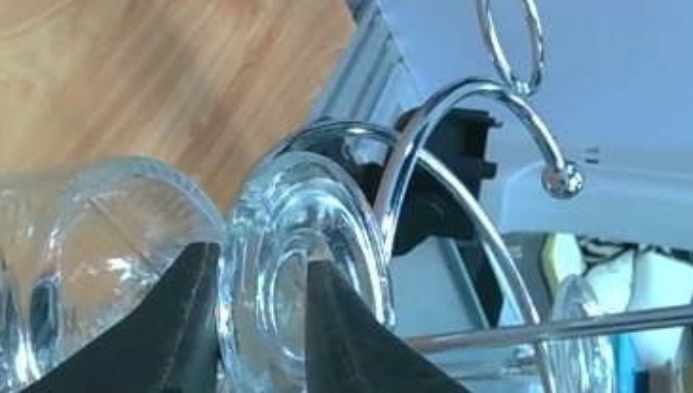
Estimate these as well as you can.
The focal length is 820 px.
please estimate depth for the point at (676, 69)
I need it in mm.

Approximately 827 mm.

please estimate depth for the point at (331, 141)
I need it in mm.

Approximately 501 mm.

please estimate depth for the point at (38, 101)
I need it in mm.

Approximately 416 mm.

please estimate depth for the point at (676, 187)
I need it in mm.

Approximately 515 mm.

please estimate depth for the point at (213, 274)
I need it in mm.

Approximately 128 mm.

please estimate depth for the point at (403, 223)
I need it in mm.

Approximately 532 mm.

